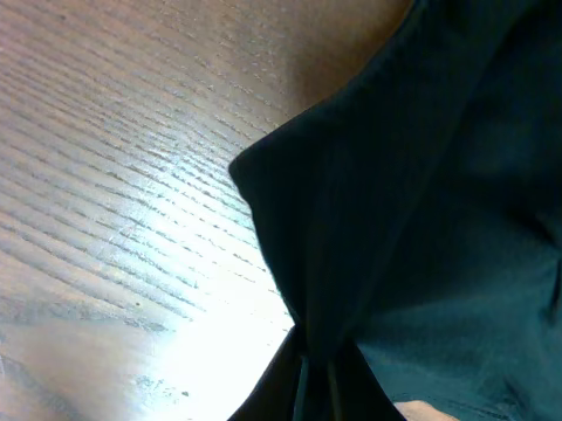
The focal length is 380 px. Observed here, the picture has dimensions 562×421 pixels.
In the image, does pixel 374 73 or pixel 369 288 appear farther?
pixel 369 288

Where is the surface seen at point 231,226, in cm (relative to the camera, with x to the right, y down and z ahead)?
(-1.9, 0.6, 15.4)

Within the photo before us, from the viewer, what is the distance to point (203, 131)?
0.470ft

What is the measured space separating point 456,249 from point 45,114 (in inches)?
6.47

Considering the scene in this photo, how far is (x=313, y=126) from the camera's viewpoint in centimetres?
14.0

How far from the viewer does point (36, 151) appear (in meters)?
0.15

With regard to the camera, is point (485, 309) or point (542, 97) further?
point (485, 309)

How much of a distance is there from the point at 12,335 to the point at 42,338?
1.2 cm

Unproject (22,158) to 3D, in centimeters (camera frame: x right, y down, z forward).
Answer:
(-9.5, -1.9, 14.9)

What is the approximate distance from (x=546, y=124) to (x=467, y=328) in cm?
9.0

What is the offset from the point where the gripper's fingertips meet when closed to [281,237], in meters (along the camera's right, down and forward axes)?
(-0.007, -0.023, 0.058)

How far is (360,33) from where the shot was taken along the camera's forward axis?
5.17 inches

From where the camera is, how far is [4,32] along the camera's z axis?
13.6 cm

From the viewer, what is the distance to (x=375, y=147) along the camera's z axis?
14.1 cm

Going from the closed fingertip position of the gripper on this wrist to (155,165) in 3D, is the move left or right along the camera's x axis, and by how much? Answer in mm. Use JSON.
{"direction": "left", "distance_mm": 54}

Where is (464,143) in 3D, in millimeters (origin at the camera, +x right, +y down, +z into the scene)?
(71, -26, 141)

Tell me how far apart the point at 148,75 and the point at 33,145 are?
0.05 metres

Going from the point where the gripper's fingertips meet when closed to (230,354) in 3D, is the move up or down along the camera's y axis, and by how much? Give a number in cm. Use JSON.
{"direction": "down", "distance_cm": 3.1}

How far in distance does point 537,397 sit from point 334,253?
0.415 feet

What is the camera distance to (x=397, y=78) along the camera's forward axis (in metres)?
0.13

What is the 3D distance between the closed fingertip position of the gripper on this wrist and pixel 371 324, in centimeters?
7.4

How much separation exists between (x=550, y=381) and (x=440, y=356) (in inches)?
2.37

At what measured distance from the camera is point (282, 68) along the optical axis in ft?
0.45

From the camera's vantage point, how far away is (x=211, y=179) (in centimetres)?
14.9
